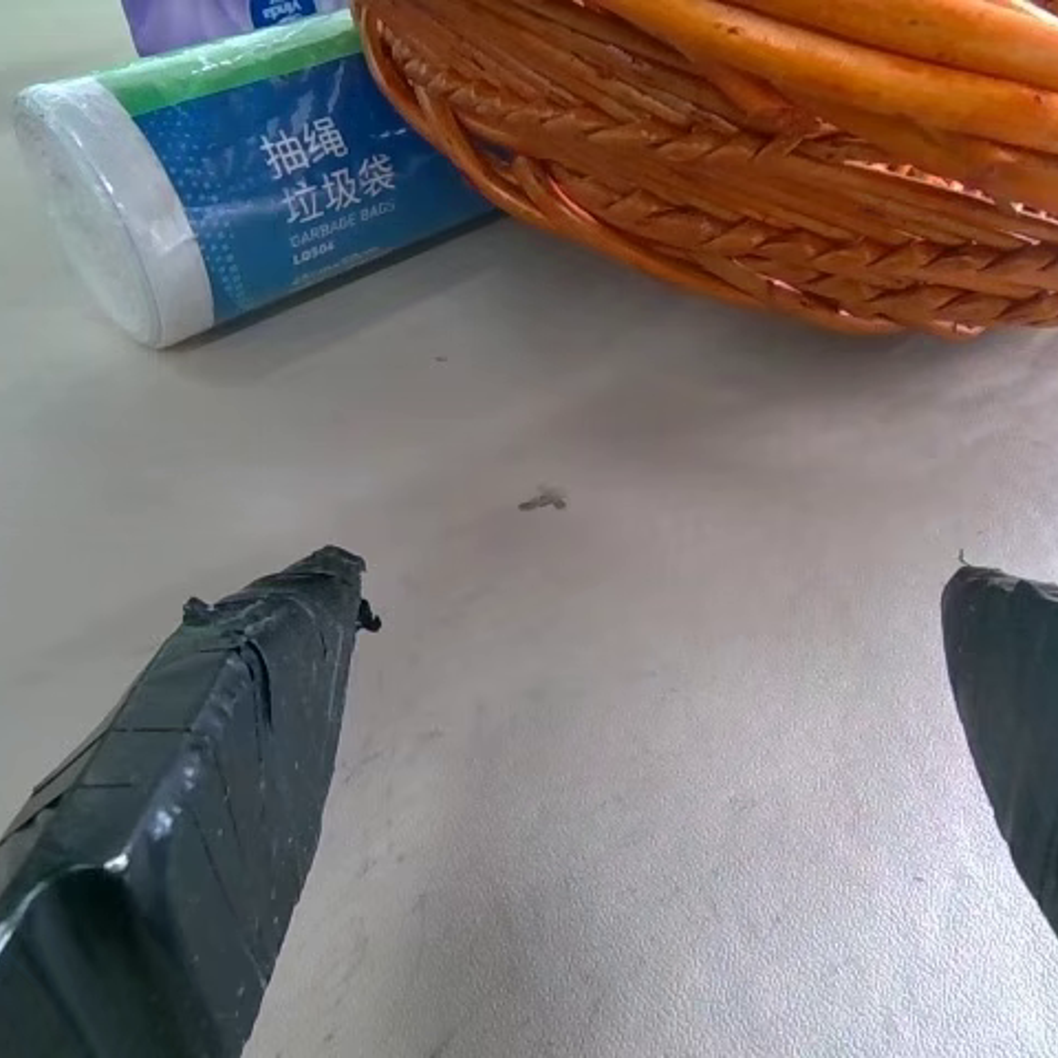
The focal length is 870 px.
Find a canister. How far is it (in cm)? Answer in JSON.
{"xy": [243, 166], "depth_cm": 17.6}
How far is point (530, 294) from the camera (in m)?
0.205
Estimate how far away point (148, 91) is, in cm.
17.2
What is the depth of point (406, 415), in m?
0.177
